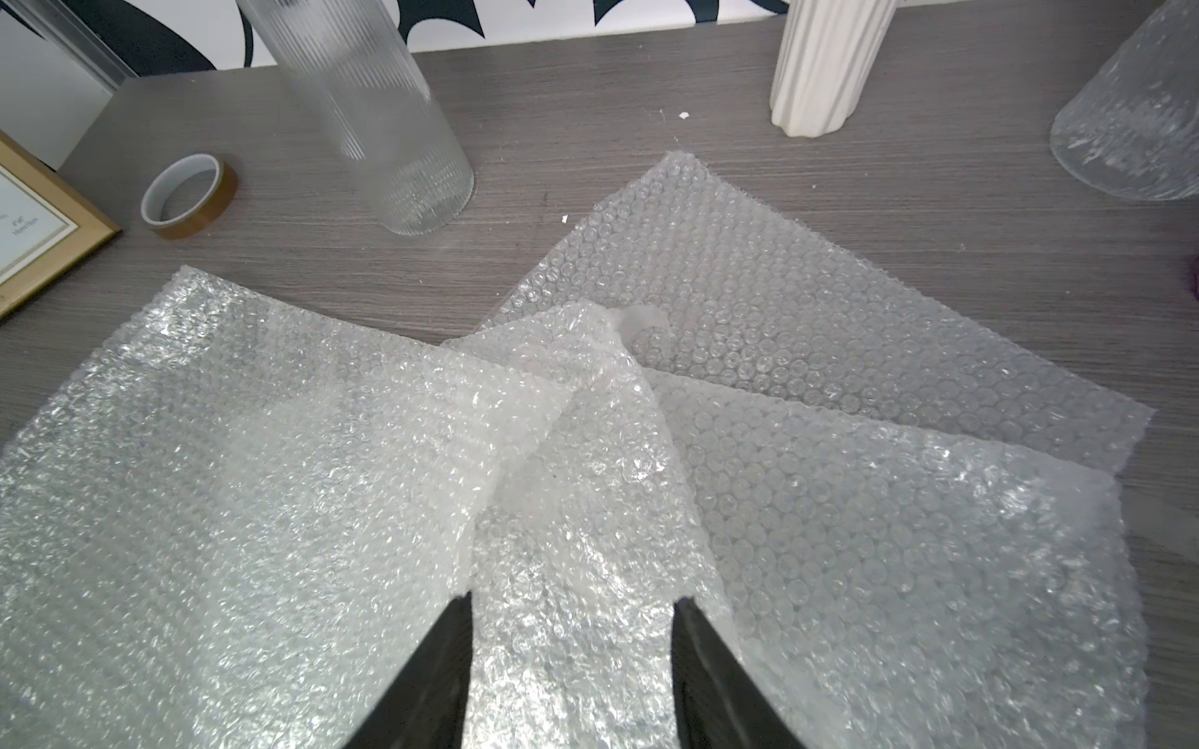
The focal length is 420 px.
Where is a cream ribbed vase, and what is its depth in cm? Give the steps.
Pixel: (834, 32)
Opposite edges: (779, 53), (867, 73)
Span in pixels = sqrt((867 - 779)^2 + (73 - 53)^2) = 90 px
Real span ≈ 5.6 cm
Distance from the camera = focal length * real span / span in pixels = 420 * 5.6 / 90 = 26.1 cm
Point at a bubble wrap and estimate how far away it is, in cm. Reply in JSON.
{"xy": [247, 479], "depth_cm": 27.4}
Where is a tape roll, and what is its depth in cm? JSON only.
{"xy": [177, 227], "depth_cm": 38.7}
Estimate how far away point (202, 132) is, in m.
0.47
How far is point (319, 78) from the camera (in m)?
0.25
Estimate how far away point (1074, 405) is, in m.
0.20
